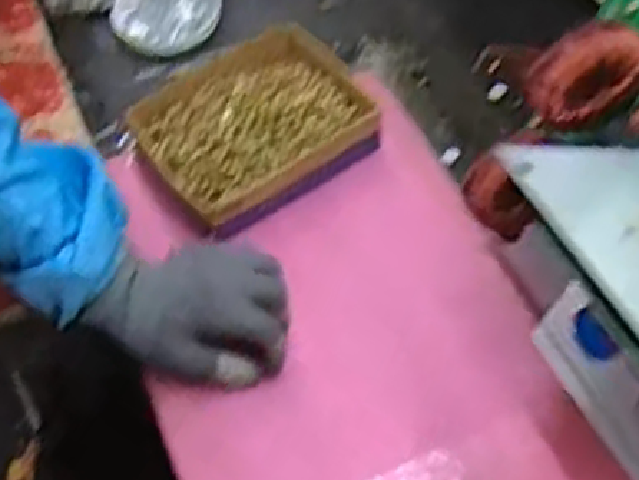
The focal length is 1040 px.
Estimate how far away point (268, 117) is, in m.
0.838
